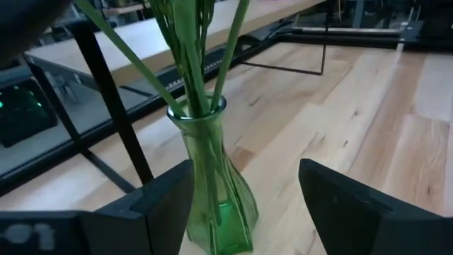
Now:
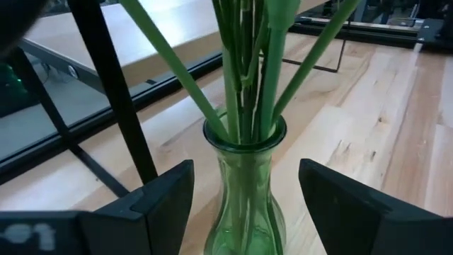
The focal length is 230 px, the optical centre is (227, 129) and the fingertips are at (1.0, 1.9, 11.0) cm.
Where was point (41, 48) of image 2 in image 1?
[53, 64]
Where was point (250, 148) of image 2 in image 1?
[200, 116]
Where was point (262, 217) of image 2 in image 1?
[224, 186]
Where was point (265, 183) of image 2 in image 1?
[219, 148]
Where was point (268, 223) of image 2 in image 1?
[231, 191]
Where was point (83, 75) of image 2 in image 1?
[85, 80]
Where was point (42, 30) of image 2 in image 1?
[54, 52]
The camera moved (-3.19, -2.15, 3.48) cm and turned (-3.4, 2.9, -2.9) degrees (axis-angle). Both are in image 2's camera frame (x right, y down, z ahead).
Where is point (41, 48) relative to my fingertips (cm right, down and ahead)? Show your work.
Same point in image 1: (53, 64)
Lens distortion: small
Corrected for the turn = (53, 64) rotated by (3.4, -2.9, 2.9) degrees = (34, 36)
Parallax in y = 36 - 48 = -12 px
Pixels from centre = 36 - 129 = -93 px
Depth = (focal length × move down - pixels from centre × move ahead) / parallax = (230 × (-2.15) - (-93) × 3.48) / (-12) = (-494.5 - (-323.64)) / (-12) = -170.86 / (-12) = 14.2 cm
Right of the camera ≈ -11.7 cm
Down from the camera ≈ -5.1 cm
Offset = (right, down, depth) - fingertips = (-11.7, -5.1, 14.2) - (1.0, 1.9, 11.0) = (-12.7, -7.0, 3.2) cm
Between the fingers? no
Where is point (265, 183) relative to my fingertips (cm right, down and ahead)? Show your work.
Same point in image 1: (219, 148)
Lens distortion: small
Corrected for the turn = (219, 148) rotated by (3.4, -2.9, 2.9) degrees = (207, 134)
Parallax in x = 207 - 265 = -58 px
Pixels from centre = 207 - 227 = -20 px
Depth = (focal length × move right - pixels from centre × move ahead) / parallax = (230 × (-3.19) - (-20) × 3.48) / (-58) = (-733.7 - (-69.6)) / (-58) = -664.1 / (-58) = 11.5 cm
Right of the camera = (x - centre x) × depth / focal length = (265 - 227) × 11.5 / 230 = 1.9 cm
Down from the camera = (y - centre y) × depth / focal length = (183 - 129) × 11.5 / 230 = 2.7 cm
Offset = (right, down, depth) - fingertips = (1.9, 2.7, 11.5) - (1.0, 1.9, 11.0) = (0.9, 0.8, 0.5) cm
Between the fingers? yes
